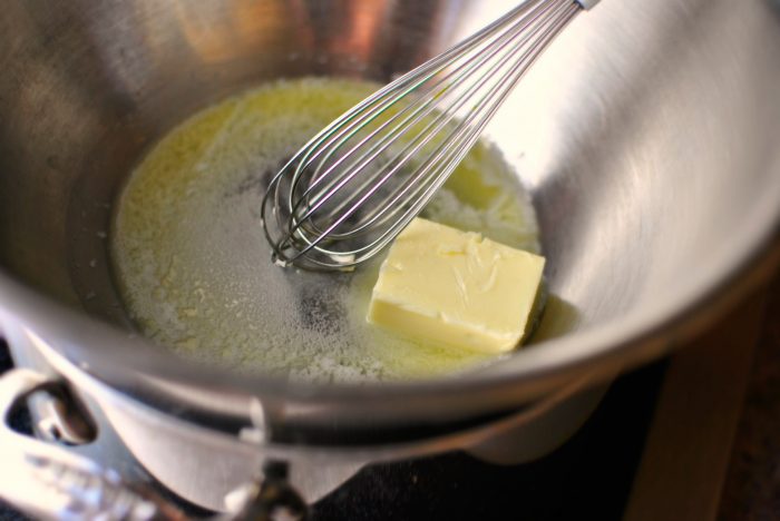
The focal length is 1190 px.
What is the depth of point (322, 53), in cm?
44.2
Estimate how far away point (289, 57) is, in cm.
44.0
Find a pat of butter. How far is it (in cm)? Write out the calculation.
Position in the image: (456, 290)
Opposite edges: (380, 278), (534, 298)
Size in pixels = sqrt((534 - 380)^2 + (298 - 278)^2) = 155 px
Actual size: about 4.7 cm
Depth = focal length * actual size / size in pixels = 1190 * 4.7 / 155 = 36.1 cm
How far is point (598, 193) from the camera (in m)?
0.397
